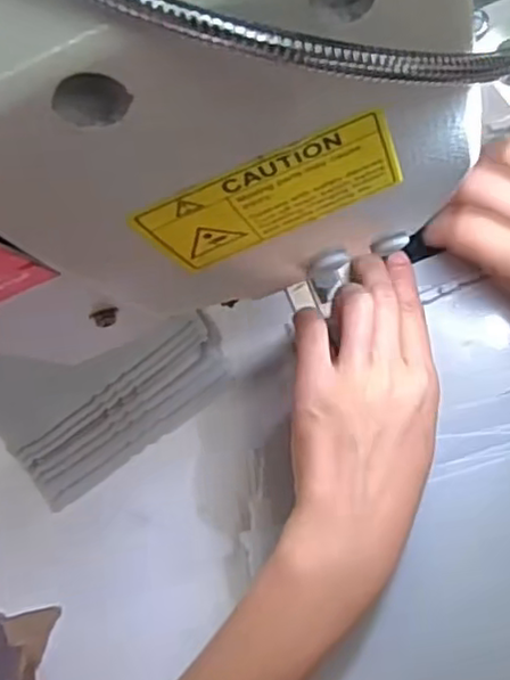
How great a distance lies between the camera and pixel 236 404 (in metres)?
0.391

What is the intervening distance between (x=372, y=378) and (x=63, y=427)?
166mm

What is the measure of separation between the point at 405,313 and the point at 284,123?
188 mm

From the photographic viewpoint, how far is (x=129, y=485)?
15.60 inches

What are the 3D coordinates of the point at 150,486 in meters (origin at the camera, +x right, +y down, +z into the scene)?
(-0.048, 0.074, 0.394)

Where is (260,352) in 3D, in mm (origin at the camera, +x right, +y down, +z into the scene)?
(6, 7, 391)

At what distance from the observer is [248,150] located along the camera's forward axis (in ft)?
0.546

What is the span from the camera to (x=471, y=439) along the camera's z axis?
342 millimetres

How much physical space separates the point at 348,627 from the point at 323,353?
0.366 ft

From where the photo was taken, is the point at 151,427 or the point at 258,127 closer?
the point at 258,127

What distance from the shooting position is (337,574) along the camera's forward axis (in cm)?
29.6

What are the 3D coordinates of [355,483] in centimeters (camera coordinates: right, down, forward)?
(4.3, 5.8, 30.2)

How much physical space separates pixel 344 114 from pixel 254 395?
0.786 ft

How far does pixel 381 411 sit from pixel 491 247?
0.276 ft

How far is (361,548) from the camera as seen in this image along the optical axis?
0.981ft

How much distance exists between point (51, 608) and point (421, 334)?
0.226m

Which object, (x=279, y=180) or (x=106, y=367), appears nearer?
(x=279, y=180)

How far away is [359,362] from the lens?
311 millimetres

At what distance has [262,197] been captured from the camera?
184mm

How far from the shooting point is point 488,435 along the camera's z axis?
33.9 cm
